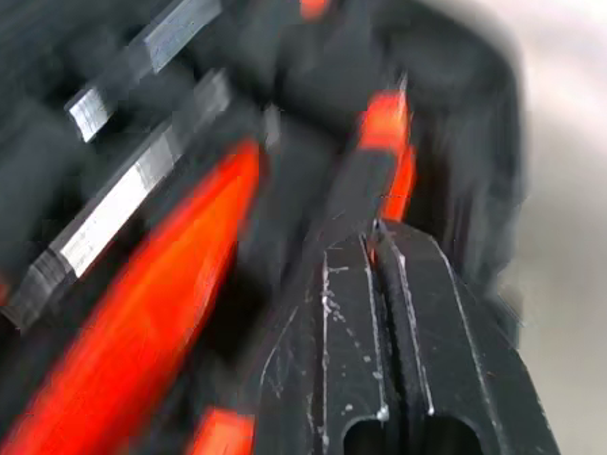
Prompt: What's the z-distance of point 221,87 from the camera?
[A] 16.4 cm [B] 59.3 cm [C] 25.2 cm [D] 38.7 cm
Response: A

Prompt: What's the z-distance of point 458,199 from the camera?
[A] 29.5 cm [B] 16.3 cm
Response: B

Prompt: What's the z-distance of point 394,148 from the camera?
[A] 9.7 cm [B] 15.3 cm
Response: B

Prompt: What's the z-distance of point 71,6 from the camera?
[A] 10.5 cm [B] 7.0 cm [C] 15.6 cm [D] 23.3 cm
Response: C

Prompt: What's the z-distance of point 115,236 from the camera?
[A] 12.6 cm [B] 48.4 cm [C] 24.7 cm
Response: A

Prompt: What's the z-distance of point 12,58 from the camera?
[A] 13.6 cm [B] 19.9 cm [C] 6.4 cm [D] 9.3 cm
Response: A

